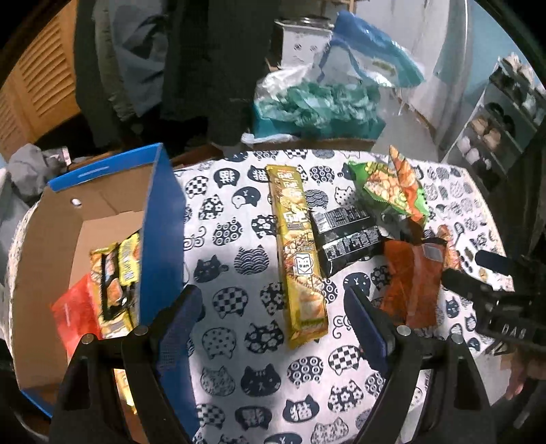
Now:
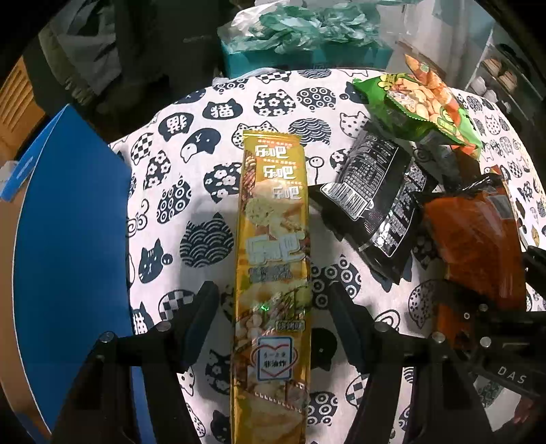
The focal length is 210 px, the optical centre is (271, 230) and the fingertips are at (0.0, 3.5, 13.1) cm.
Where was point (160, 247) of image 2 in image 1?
[217, 260]
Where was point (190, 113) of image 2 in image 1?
[237, 171]
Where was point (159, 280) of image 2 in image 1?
[215, 281]
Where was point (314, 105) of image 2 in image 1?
[319, 180]
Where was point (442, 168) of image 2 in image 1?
[400, 227]
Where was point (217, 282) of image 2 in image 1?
[257, 284]
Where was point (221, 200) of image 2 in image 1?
[262, 237]
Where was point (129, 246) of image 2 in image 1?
[184, 257]
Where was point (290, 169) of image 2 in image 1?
[303, 214]
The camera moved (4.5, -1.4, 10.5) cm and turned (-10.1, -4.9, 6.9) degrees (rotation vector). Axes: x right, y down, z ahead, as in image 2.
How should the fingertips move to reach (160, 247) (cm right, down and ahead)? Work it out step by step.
Match in image 1: (217, 260)
Lens distortion: too large to triangulate
Depth ~ 14.5 cm
Right of the camera ~ -8.5 cm
Down from the camera ~ 1.3 cm
From the fingertips = (right, down, depth) - fingertips = (-8.5, 1.3, 14.5) - (0.0, 3.5, 13.1) = (-8.5, -2.2, 1.4) cm
Between the fingers? no
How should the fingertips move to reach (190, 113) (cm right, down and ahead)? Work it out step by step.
Match in image 1: (237, 171)
Lens distortion: too large to triangulate
Depth ~ 17.8 cm
Right of the camera ~ -8.2 cm
Down from the camera ~ -11.9 cm
From the fingertips = (right, down, depth) - fingertips = (-8.2, -11.9, 17.8) - (0.0, 3.5, 13.1) = (-8.2, -15.4, 4.7) cm
Between the fingers? no
